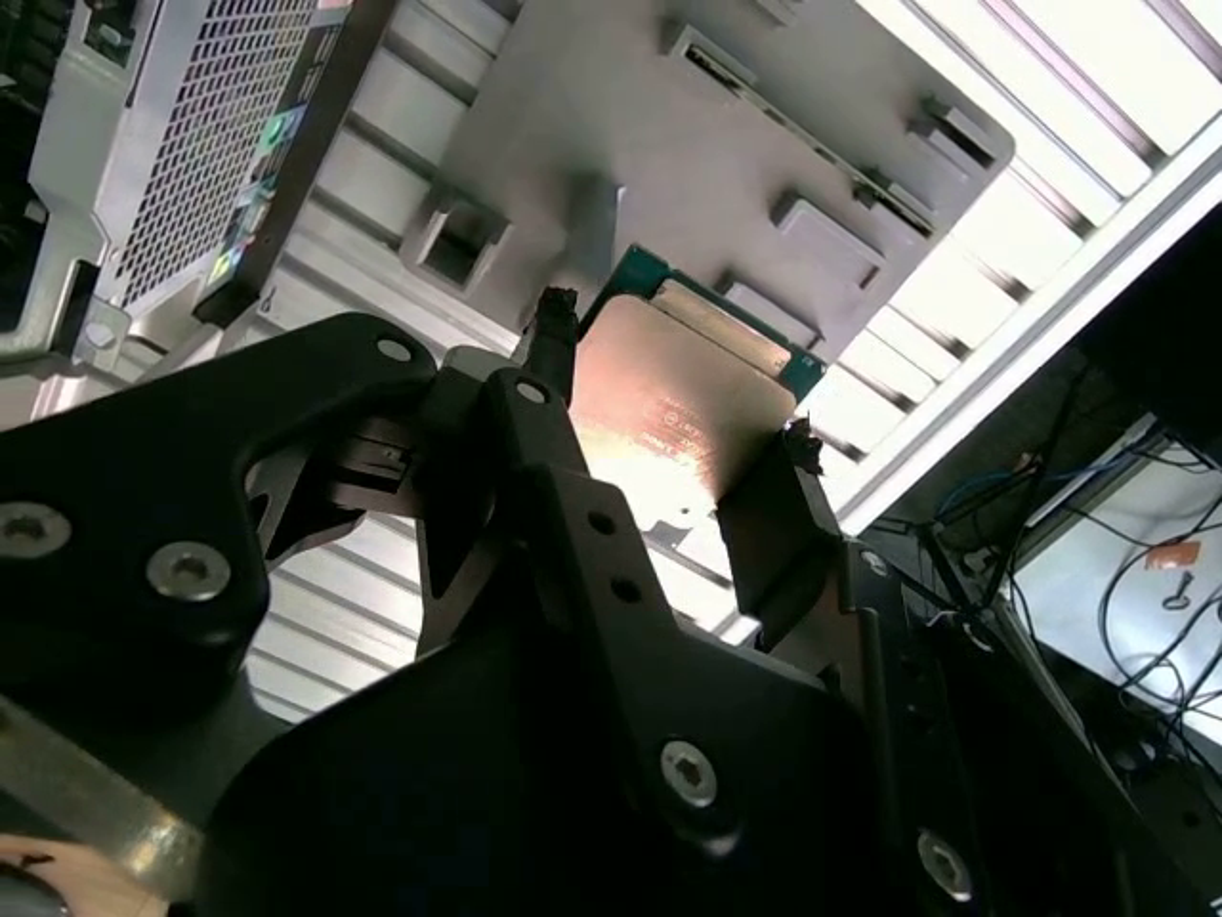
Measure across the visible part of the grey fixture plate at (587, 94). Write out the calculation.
Physical size ≈ 24.7 cm
Edge pixels: (450, 141), (980, 193)
Size in the image = sqrt((980 - 450)^2 + (193 - 141)^2) = 533 px
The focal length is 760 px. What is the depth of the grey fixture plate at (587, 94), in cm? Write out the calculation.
Distance = focal length * physical size / size in the image = 760 * 24.7 / 533 = 35.2 cm
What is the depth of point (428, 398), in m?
0.106
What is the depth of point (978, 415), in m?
0.422
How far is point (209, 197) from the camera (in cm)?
28.0
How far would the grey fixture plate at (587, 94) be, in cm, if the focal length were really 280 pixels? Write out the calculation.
Distance = focal length * physical size / size in the image = 280 * 24.7 / 533 = 13.0 cm
